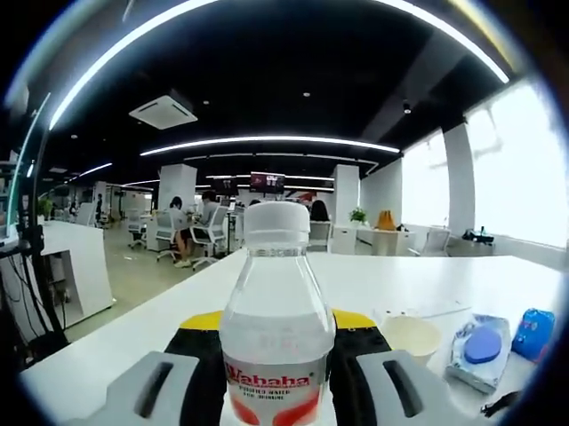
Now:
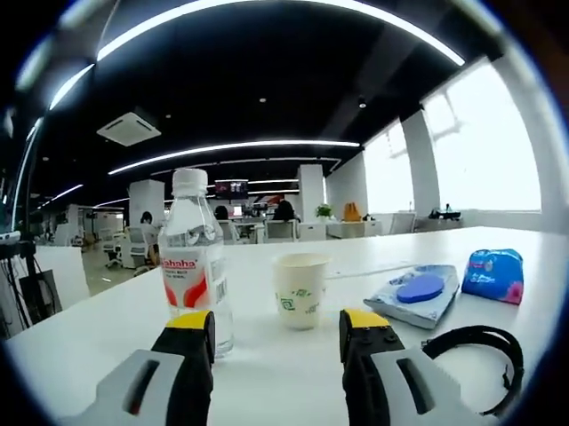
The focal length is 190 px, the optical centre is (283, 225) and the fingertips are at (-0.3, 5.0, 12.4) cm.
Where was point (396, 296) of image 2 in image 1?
[463, 354]
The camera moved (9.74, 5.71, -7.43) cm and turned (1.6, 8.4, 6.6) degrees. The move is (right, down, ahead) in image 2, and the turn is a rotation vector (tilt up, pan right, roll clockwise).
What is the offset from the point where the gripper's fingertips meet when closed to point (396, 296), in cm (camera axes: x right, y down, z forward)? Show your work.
Match in image 1: (463, 354)
Lens distortion: too large to triangulate
Depth: about 21.6 cm
Right of the camera: about 15.6 cm
Down from the camera: about 10.0 cm
Offset = (right, down, depth) - fingertips = (15.6, 10.0, 21.6) - (-0.3, 5.0, 12.4) = (15.9, 5.0, 9.2) cm
Between the fingers? no
